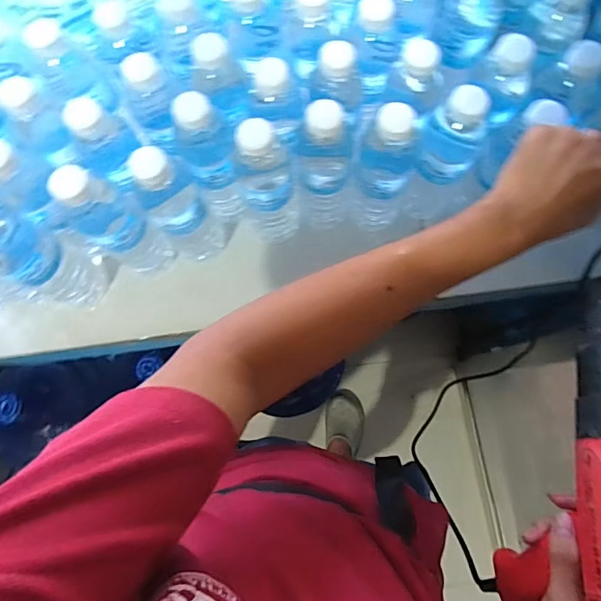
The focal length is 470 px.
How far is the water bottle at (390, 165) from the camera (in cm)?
51.1
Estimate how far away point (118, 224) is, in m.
0.468
